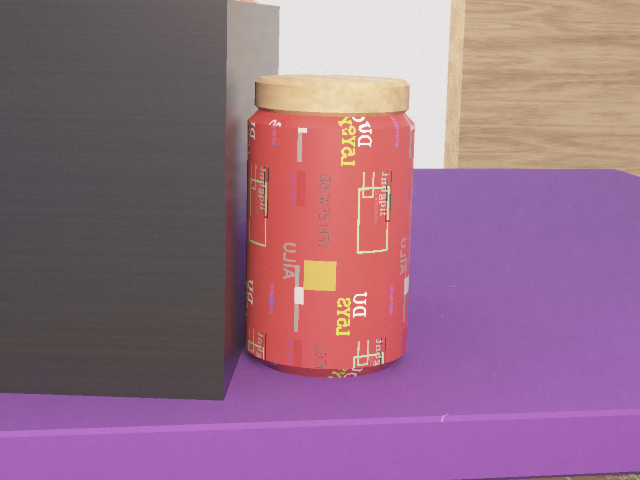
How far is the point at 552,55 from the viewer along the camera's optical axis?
2316 millimetres

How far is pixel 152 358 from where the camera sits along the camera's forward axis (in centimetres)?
50.4

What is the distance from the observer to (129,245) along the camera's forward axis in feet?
1.623

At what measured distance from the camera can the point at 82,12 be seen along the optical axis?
0.477 metres

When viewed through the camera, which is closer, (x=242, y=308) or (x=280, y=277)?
(x=280, y=277)

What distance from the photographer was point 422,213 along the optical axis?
100.5 cm

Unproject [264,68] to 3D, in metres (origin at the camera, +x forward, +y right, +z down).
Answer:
(0.664, -0.031, -0.097)

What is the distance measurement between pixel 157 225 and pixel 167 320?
0.041 metres

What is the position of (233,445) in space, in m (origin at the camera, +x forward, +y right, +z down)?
(0.478, -0.035, 0.084)

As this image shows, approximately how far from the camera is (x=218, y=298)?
0.498 metres

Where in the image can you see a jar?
[328,223]

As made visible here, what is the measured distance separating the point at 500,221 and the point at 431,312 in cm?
32.5

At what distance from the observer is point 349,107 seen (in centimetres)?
51.6

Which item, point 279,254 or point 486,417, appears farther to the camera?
point 279,254

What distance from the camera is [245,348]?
1.923 feet

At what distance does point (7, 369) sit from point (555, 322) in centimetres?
30.3

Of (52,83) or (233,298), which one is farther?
(233,298)

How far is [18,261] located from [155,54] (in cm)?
10.6
